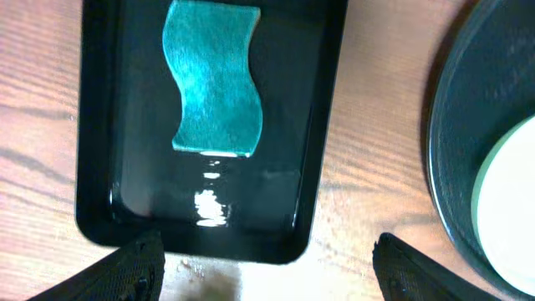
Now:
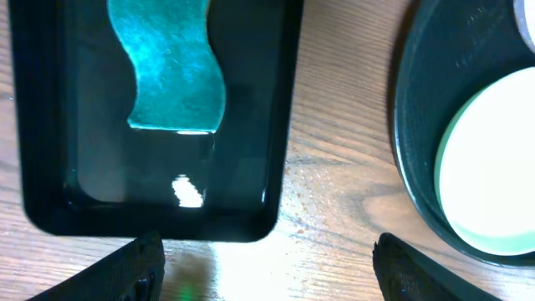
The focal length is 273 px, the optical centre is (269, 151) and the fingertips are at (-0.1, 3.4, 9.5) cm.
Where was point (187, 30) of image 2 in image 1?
[231, 60]
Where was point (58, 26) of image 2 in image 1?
[117, 58]
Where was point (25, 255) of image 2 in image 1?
[69, 262]
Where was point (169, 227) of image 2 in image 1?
[198, 243]
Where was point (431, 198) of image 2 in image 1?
[468, 231]
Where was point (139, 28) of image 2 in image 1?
[188, 58]
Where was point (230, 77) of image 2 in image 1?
[267, 104]
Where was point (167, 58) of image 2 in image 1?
[211, 85]
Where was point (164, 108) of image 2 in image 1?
[205, 131]
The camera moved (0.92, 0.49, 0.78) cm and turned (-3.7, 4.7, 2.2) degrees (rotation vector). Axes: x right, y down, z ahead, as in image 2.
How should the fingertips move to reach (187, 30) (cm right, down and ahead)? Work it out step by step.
In image 1: (231, 60)
Lens distortion: small
Without the rotation = (231, 60) rotated by (3.7, -4.7, -2.2) degrees = (203, 40)
Parallax in x = 203 - 187 = 16 px
Pixels from centre = 203 - 269 = -66 px
Depth = (focal length * move right - pixels from centre * move ahead) / parallax = (273 * 0.92 - (-66) * 0.78) / 16 = (251.16 - (-51.48)) / 16 = 302.64 / 16 = 18.9 cm
Right of the camera = (x - centre x) * depth / focal length = (187 - 269) * 18.9 / 273 = -5.7 cm
Down from the camera = (y - centre y) * depth / focal length = (30 - 151) * 18.9 / 273 = -8.4 cm
From the fingertips = (right, down, depth) - fingertips = (-5.7, -8.4, 18.9) - (-0.1, 3.4, 9.5) = (-5.6, -11.8, 9.4) cm
Is that point where the fingertips would close? no
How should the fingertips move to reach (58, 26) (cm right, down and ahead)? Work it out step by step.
In image 1: (117, 58)
Lens distortion: small
Without the rotation = (117, 58) rotated by (3.7, -4.7, -2.2) degrees = (78, 39)
Parallax in x = 78 - 58 = 20 px
Pixels from centre = 78 - 269 = -191 px
Depth = (focal length * move right - pixels from centre * move ahead) / parallax = (273 * 0.92 - (-191) * 0.78) / 20 = (251.16 - (-148.98)) / 20 = 400.14 / 20 = 20.0 cm
Right of the camera ~ -15.8 cm
Down from the camera ~ -9.3 cm
From the fingertips = (right, down, depth) - fingertips = (-15.8, -9.3, 20.0) - (-0.1, 3.4, 9.5) = (-15.7, -12.7, 10.5) cm
Is that point where the fingertips would close? no
